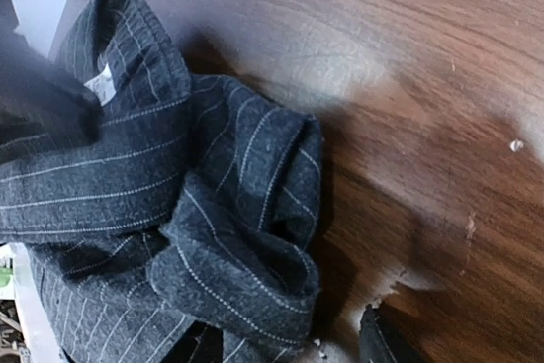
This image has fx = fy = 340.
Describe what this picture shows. A crumpled dark grey fabric item with thin pale stripes lies on a brown wood-grain surface, with dark gripper parts at the edges of the view.
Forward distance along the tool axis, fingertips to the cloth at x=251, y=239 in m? 0.009 m.
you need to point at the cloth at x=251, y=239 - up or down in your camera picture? Up.
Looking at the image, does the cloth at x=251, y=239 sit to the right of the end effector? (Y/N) N.
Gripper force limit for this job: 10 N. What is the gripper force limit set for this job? The gripper force limit is 10 N.
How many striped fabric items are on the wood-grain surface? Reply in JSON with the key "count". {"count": 1}
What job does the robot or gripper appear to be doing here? Handling a piece of fabric, perhaps to fold it
